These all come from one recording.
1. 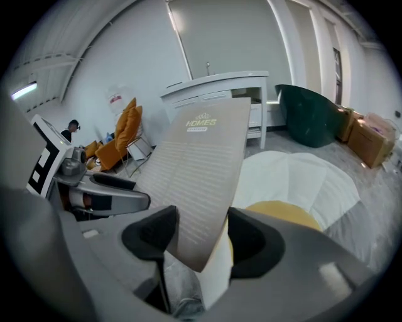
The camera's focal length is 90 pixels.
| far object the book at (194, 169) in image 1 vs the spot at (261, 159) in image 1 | the spot at (261, 159) in image 1 |
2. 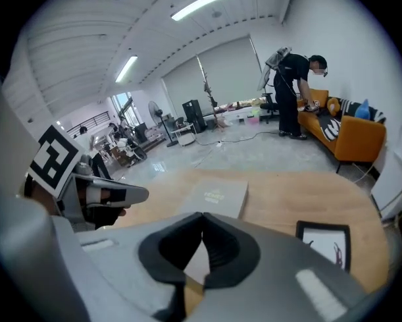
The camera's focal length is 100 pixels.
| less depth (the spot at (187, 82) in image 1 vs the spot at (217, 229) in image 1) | the spot at (217, 229) in image 1 |
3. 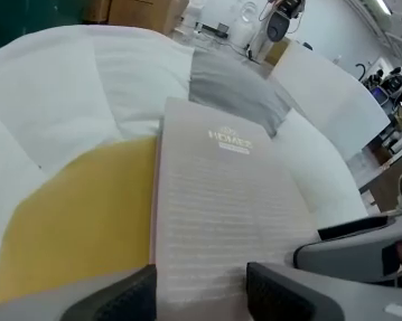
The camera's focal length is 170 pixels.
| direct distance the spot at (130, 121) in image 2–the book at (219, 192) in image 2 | 6.475 m |
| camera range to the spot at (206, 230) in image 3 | 0.099 m |
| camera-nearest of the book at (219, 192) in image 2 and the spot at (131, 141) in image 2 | the book at (219, 192) in image 2 |
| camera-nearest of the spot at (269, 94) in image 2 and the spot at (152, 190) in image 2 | the spot at (152, 190) in image 2 |
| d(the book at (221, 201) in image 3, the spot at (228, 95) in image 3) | 0.251 m |
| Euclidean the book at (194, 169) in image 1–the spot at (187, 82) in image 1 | 0.860 m |
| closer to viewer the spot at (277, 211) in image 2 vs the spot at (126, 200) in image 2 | the spot at (126, 200) in image 2 |
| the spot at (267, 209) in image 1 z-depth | 0.319 m |
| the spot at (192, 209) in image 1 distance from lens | 0.095 m |
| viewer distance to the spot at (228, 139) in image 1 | 0.112 m |
